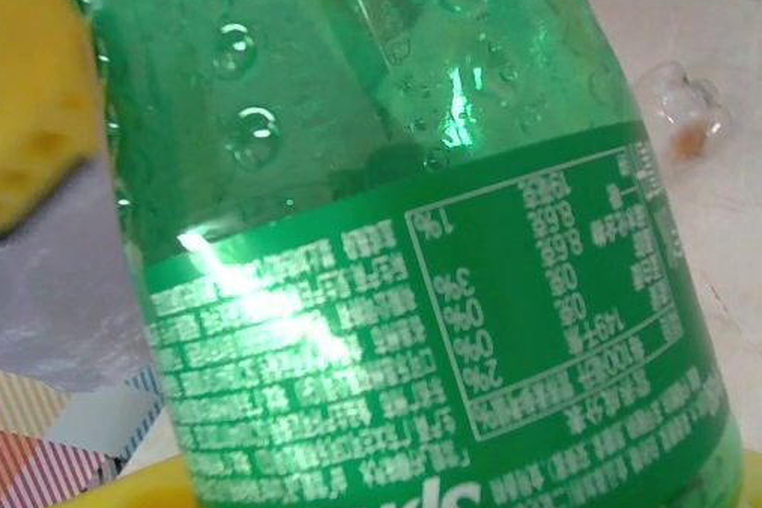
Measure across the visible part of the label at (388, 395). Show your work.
Actual size ≈ 5.3 cm
Endpoints: (182, 448), (700, 316)
Size in pixels = √((700 − 182)² + (448 − 316)²) = 535 px
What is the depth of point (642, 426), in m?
0.052
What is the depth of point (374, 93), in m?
0.054
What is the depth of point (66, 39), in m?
0.109
